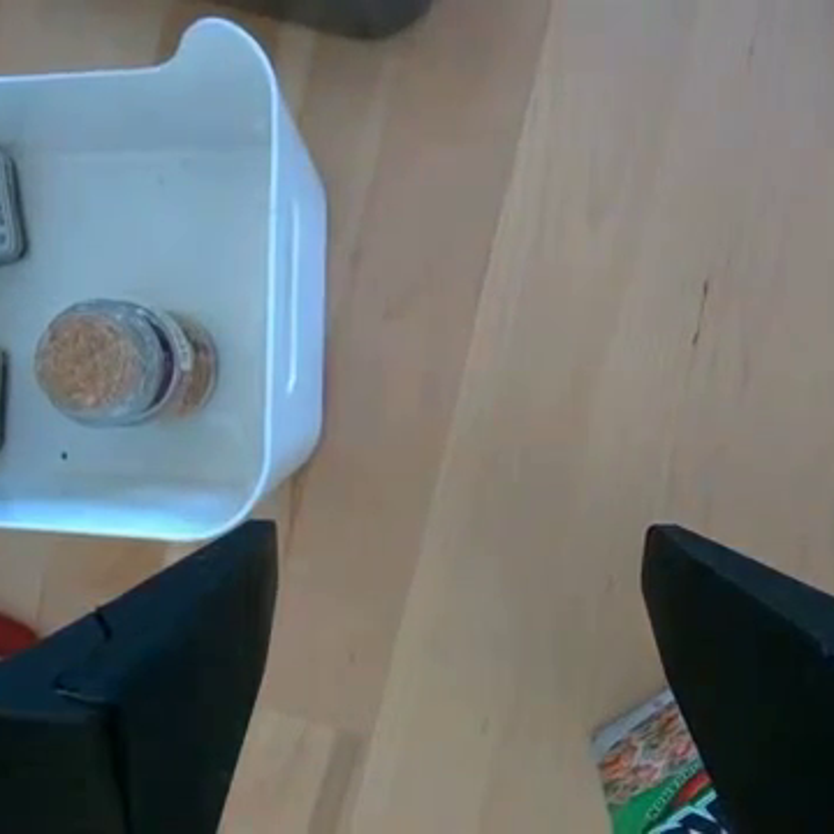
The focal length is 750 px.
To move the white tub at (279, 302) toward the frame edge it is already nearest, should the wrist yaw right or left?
right
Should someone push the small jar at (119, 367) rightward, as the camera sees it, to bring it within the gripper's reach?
yes
